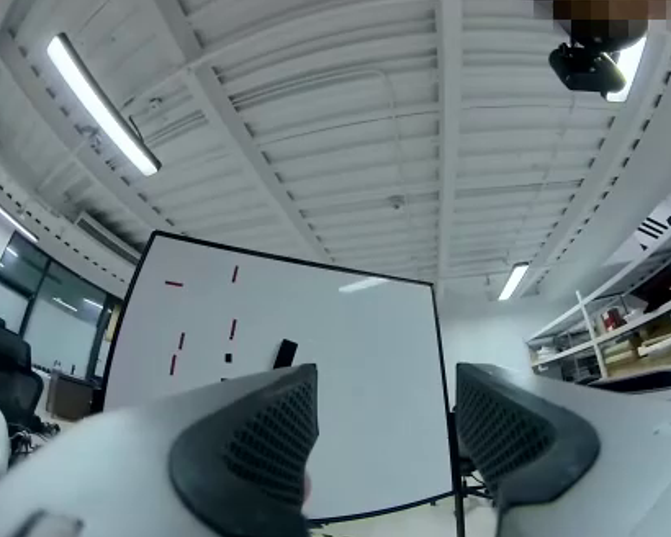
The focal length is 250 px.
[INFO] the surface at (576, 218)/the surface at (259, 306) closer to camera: the surface at (259, 306)
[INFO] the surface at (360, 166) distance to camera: 2.01 m
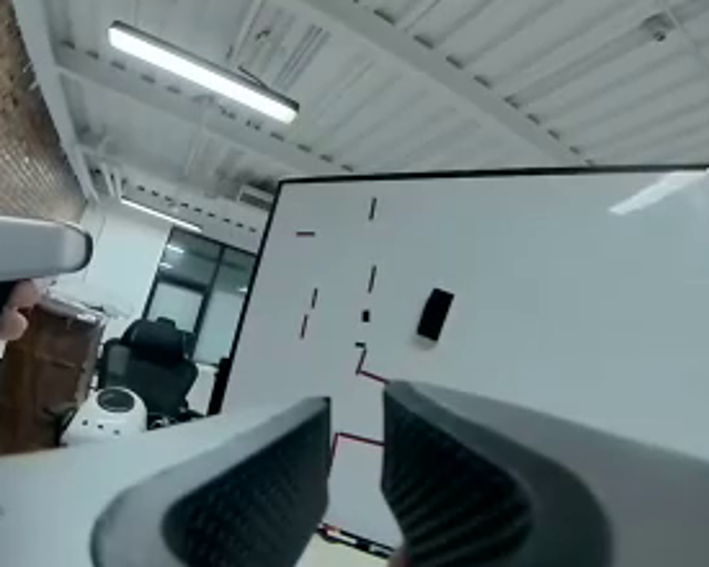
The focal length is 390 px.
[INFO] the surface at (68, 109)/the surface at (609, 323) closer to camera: the surface at (609, 323)
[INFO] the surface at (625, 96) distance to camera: 1.94 m
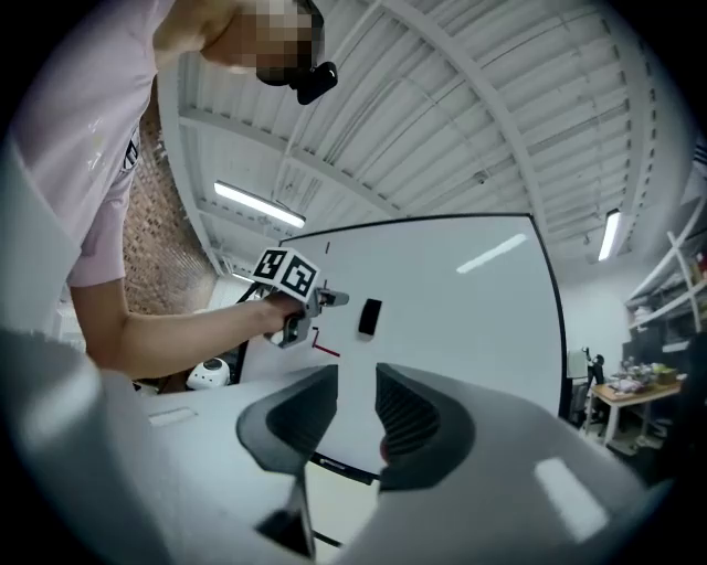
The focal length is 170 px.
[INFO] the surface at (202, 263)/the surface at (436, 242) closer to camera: the surface at (436, 242)
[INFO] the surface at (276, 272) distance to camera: 0.22 m
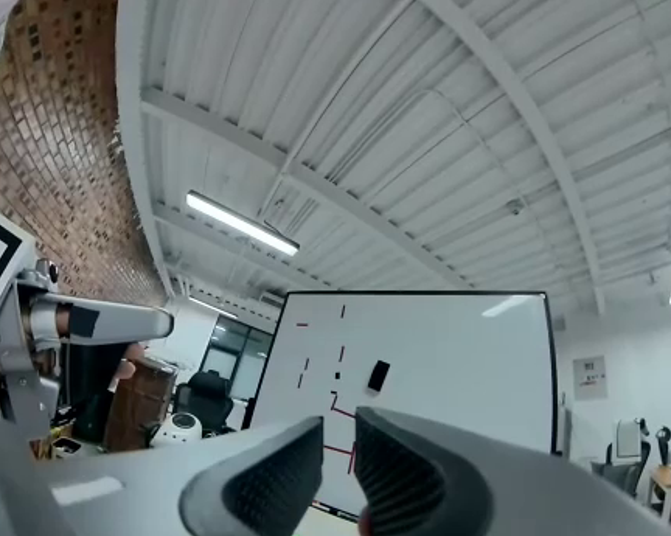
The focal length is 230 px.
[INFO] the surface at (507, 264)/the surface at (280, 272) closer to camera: the surface at (507, 264)
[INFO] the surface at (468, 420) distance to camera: 0.61 m
